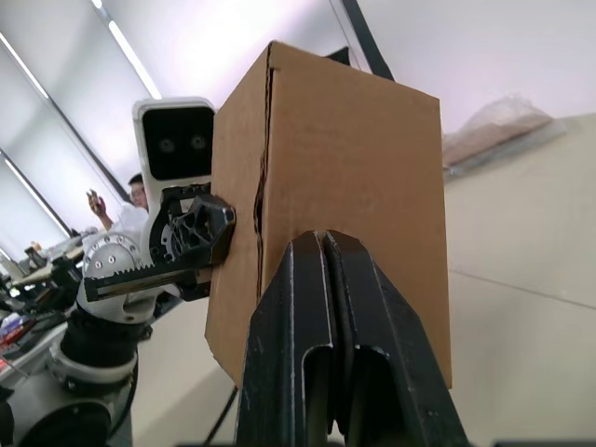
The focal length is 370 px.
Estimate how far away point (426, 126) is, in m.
0.129
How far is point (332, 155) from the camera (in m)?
0.109
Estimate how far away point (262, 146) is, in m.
0.102
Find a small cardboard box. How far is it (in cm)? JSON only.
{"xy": [326, 144], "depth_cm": 10.8}
